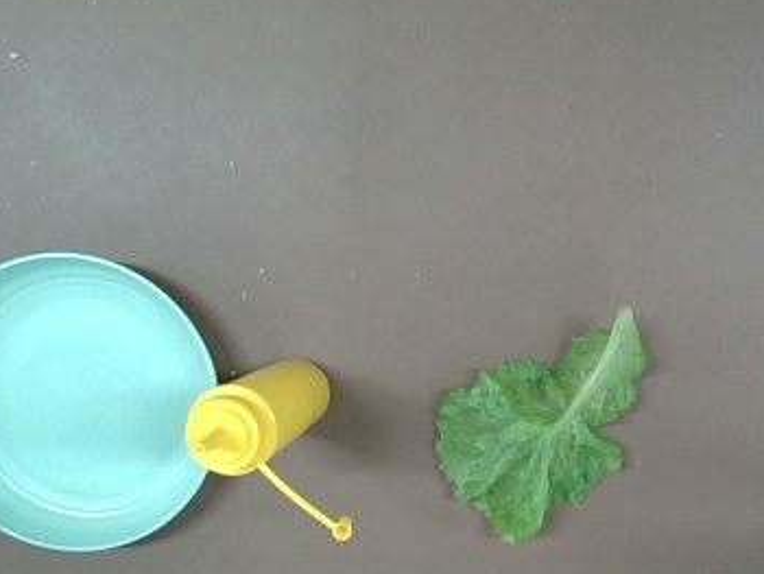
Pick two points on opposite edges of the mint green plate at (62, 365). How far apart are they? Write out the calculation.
Real size ≈ 19.7 cm
Edge pixels: (47, 546), (81, 255)
Apparent size = √((81 - 47)² + (546 - 255)²) = 293 px
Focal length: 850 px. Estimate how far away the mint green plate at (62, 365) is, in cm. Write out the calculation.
Depth = focal length × real size / apparent size = 850 × 19.7 / 293 = 57.2 cm
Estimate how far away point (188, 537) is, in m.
0.586
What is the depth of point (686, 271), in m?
0.563
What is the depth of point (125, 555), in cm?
58.8
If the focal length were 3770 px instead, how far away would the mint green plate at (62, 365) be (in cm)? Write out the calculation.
Depth = focal length × real size / apparent size = 3770 × 19.7 / 293 = 253.5 cm
